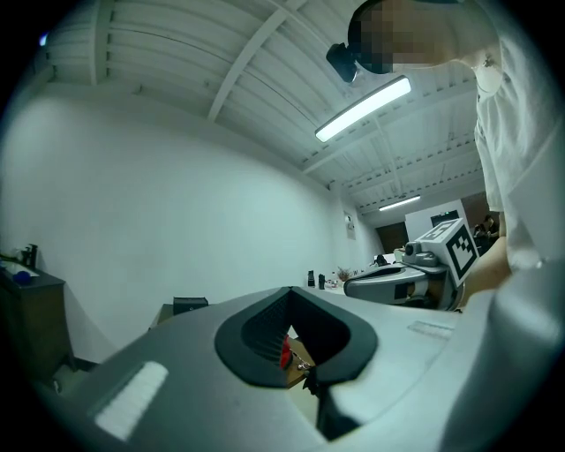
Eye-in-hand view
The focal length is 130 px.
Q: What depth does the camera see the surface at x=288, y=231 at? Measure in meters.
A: ~1.725 m.
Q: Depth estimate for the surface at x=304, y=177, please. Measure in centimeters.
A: ~228.0 cm.
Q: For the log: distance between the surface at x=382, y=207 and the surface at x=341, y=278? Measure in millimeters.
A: ~2854 mm.
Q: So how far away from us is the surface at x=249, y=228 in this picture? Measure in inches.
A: ~53.5 in.
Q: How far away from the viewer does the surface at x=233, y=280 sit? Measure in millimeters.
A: ~1124 mm.
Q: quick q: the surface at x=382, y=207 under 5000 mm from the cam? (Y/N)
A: Y.
